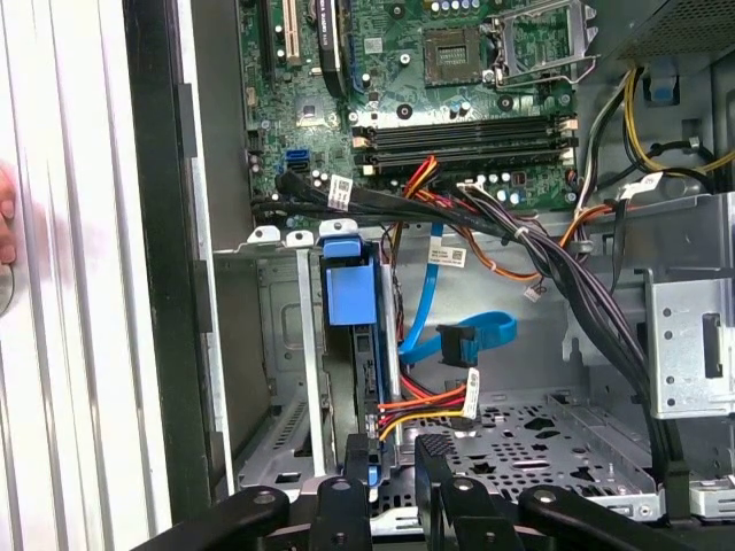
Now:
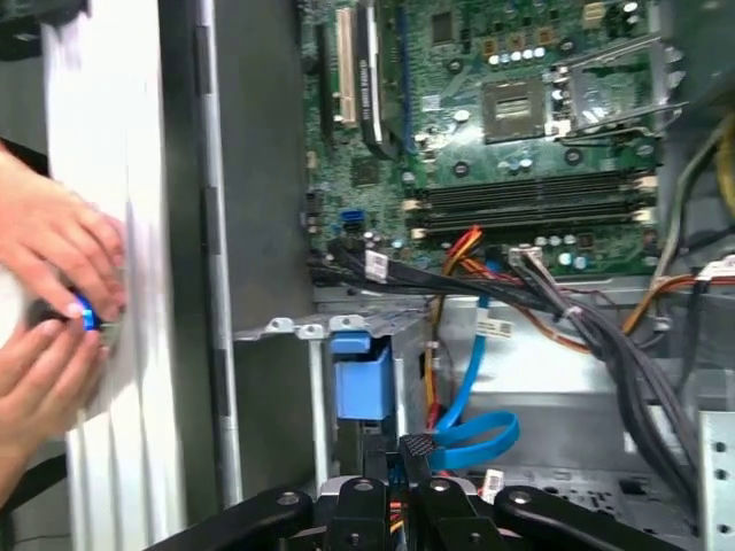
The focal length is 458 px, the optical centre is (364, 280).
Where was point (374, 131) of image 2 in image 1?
[334, 58]
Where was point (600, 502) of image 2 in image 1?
[535, 412]
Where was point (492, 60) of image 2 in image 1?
[433, 7]
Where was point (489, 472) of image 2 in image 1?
[470, 370]
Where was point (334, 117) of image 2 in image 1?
[276, 53]
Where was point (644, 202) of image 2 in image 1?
[568, 143]
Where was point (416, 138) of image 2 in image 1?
[362, 78]
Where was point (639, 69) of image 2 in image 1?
[557, 27]
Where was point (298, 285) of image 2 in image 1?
[242, 224]
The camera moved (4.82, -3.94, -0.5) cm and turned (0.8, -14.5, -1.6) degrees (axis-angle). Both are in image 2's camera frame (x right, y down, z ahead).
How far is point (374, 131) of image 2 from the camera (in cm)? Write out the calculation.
Match in image 1: (334, 58)
Lens distortion: small
Corrected for the turn = (334, 58) rotated by (-0.8, 14.5, 1.6) degrees = (457, 63)
Disparity in x = 457 − 374 = 83 px
Pixels from centre = 457 − 364 = 93 px
Depth = (focal length × move right − pixels from centre × move ahead) ÷ disparity = (458 × 4.82 − 93 × (-0.5)) ÷ 83 = (2207.56 − (-46.5)) ÷ 83 = 2254.06 ÷ 83 = 27.2 cm
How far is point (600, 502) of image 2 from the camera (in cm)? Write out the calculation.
Match in image 1: (535, 412)
Lens distortion: small
Corrected for the turn = (535, 412) rotated by (-0.8, 14.5, 1.6) degrees = (681, 446)
Disparity in x = 681 − 600 = 81 px
Pixels from centre = 681 − 364 = 317 px
Depth = (focal length × move right − pixels from centre × move ahead) ÷ disparity = (458 × 4.82 − 317 × (-0.5)) ÷ 81 = (2207.56 − (-158.5)) ÷ 81 = 2366.06 ÷ 81 = 29.2 cm
